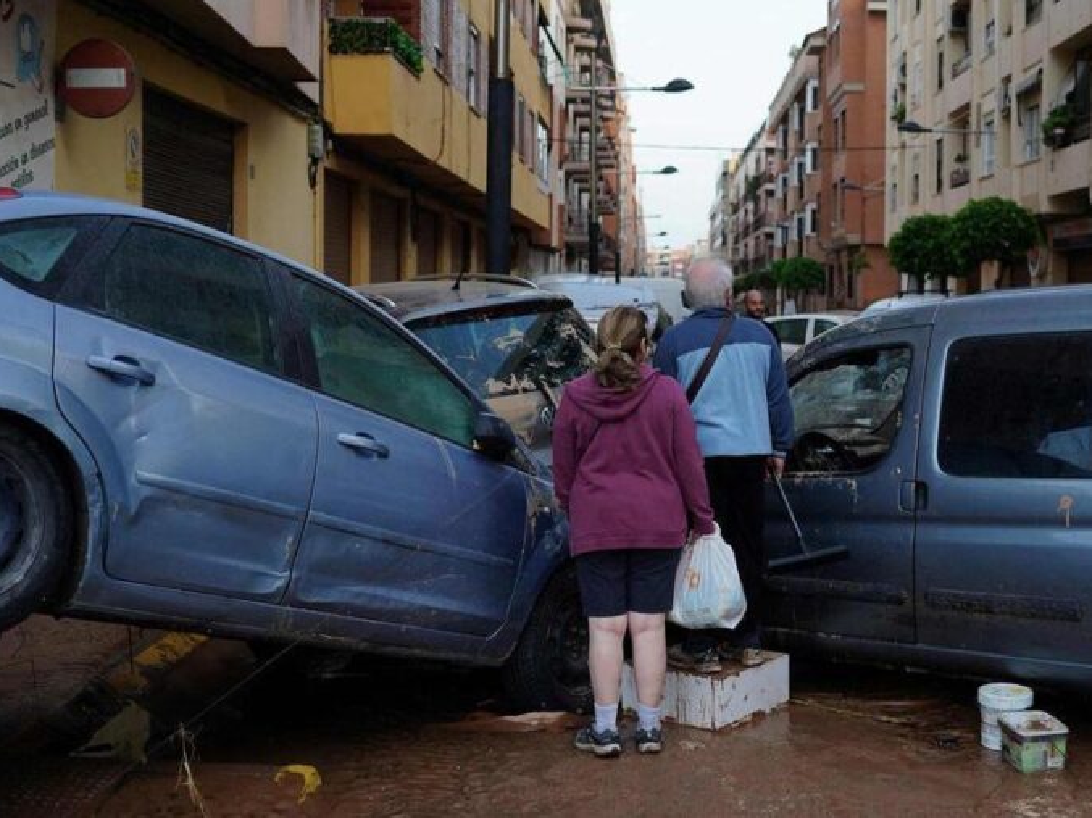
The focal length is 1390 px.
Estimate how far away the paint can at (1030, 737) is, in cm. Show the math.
Opposite edges: (1000, 733), (1070, 733)
True size ~ 25.3 cm
Apparent size = 1070 - 1000 = 70 px
Distance from the camera = focal length * true size / apparent size = 1390 * 25.3 / 70 = 502.4 cm
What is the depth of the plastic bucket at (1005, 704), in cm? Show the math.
Opposite edges: (998, 682), (998, 752)
True size ~ 26.6 cm
Apparent size = 752 - 682 = 70 px
Distance from the camera = focal length * true size / apparent size = 1390 * 26.6 / 70 = 528.2 cm
